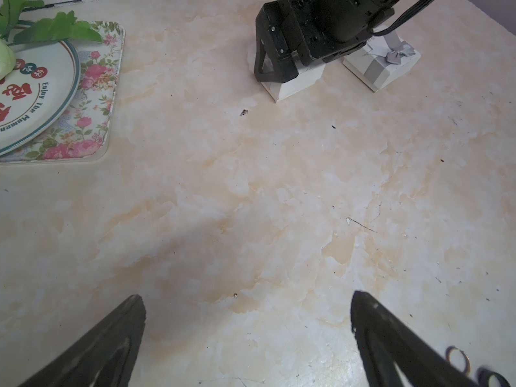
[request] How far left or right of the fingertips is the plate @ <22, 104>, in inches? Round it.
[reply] Left 10 inches.
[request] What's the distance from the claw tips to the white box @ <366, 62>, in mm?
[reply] 348 millimetres.
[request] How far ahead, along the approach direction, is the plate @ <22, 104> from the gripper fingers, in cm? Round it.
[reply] 20 centimetres.
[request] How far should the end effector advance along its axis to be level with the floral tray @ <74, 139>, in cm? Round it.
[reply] 18 centimetres.
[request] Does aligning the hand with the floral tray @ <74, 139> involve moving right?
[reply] No.
